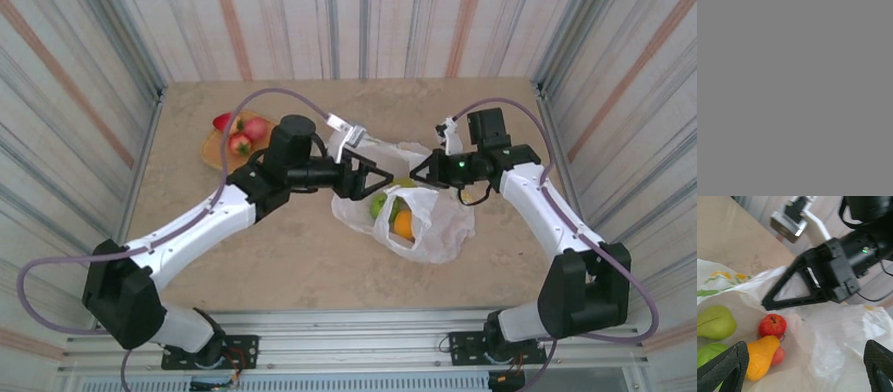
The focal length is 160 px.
Q1. Work out which of the red apple near (772, 325) and the point at (891, 293) is closer to the camera.
A1. red apple near (772, 325)

Q2. Work out which of the point at (742, 328) and the point at (781, 261) is closer to the camera.
A2. point at (742, 328)

Q3. Work out which of the point at (877, 254) and the point at (755, 335) is closer to the camera.
A3. point at (877, 254)

